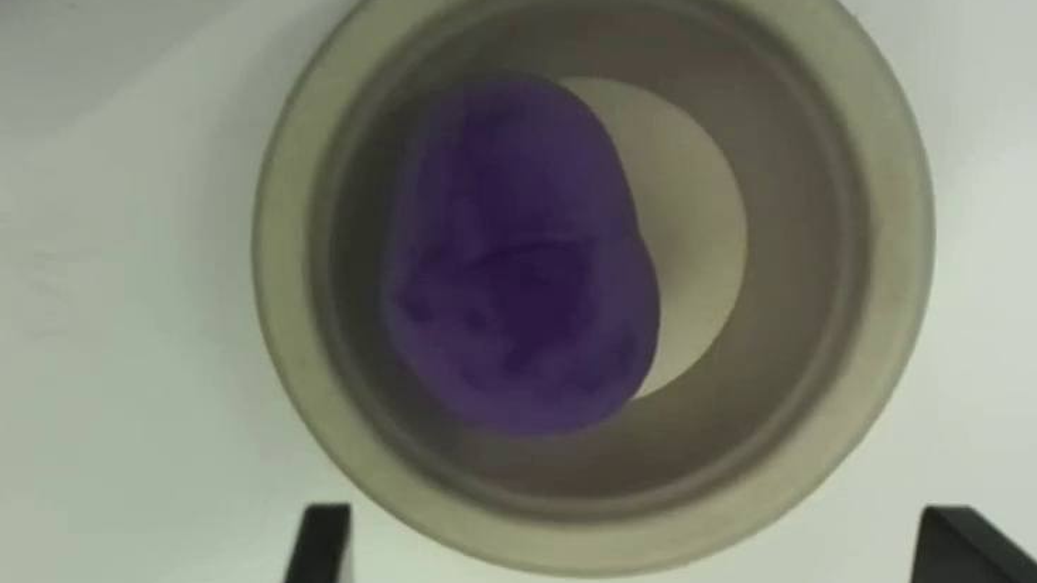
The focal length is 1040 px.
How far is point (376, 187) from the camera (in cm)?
25.8
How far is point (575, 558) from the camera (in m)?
0.266
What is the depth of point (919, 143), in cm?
22.8
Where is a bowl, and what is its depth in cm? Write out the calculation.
Position in the image: (290, 240)
Edge pixels: (347, 16), (840, 464)
Size in the image = √((840 − 347)² + (464 − 16)²) = 666 px
Real size ≈ 15.5 cm
Distance from the camera = focal length × real size ÷ size in the image = 1040 × 15.5 ÷ 666 = 24.2 cm
